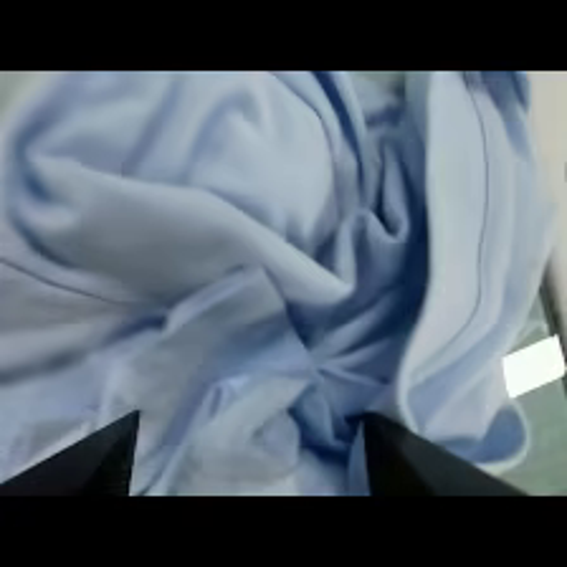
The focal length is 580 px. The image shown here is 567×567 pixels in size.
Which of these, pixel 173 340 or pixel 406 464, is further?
pixel 173 340

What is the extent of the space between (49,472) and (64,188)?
0.12 meters

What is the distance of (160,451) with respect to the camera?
0.862 feet

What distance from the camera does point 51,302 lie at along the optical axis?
0.24 m

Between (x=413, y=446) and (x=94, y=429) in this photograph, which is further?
(x=94, y=429)

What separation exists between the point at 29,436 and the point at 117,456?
0.315 feet

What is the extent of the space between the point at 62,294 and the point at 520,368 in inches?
9.33

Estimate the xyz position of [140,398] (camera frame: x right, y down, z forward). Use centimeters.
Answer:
(-4.6, 3.7, 25.5)

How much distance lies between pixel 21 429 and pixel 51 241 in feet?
0.27

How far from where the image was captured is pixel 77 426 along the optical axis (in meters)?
0.25

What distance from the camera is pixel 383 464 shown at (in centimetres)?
17.5

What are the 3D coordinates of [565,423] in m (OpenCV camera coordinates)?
(0.180, 0.061, 0.328)

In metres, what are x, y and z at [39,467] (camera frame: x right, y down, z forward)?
(-0.052, 0.039, 0.147)

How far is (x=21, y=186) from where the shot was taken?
222mm

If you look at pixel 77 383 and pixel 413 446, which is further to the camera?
pixel 77 383

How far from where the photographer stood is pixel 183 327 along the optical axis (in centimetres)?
24.9

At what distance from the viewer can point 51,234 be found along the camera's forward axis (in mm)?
226

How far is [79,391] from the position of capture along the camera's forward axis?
0.820 feet

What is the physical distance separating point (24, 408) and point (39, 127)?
11.5 centimetres

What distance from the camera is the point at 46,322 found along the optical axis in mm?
238
